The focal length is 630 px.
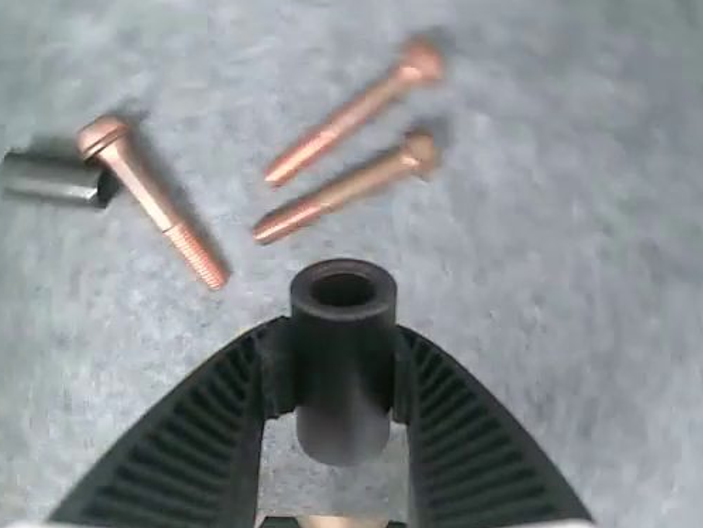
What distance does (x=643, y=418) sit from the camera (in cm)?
26.5

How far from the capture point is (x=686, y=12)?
219mm

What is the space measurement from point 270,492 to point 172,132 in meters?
0.16

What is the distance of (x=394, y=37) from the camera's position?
0.740ft

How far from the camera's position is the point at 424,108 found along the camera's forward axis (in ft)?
0.76

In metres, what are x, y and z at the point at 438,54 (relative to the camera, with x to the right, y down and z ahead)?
(0.031, -0.075, 0.225)

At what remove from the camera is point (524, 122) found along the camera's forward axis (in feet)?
0.76

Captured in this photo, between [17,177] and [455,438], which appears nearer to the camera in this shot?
[455,438]

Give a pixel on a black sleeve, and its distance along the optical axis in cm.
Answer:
(340, 366), 11.2 cm

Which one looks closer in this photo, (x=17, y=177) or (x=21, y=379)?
(x=17, y=177)

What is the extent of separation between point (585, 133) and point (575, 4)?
4.6 cm

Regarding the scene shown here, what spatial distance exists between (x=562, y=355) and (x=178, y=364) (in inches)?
6.18

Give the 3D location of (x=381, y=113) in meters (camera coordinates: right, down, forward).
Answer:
(0.011, -0.056, 0.234)

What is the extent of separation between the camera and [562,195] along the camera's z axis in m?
0.24

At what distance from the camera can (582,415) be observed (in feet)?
0.87

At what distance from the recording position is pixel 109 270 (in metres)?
0.26

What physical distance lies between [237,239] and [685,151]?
17.3cm

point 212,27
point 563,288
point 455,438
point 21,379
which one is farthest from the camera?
point 21,379
